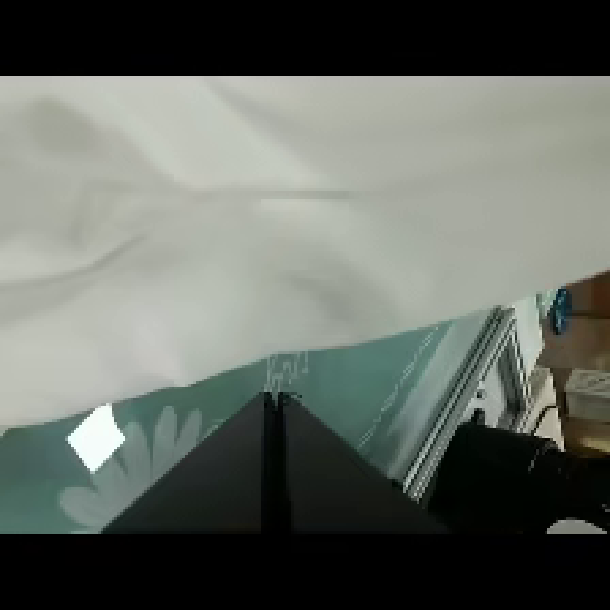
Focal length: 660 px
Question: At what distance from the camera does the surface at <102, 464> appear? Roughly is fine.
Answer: 292 millimetres

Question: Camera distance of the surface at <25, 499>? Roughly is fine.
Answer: 264 millimetres

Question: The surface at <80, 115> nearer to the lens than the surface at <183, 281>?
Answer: Yes

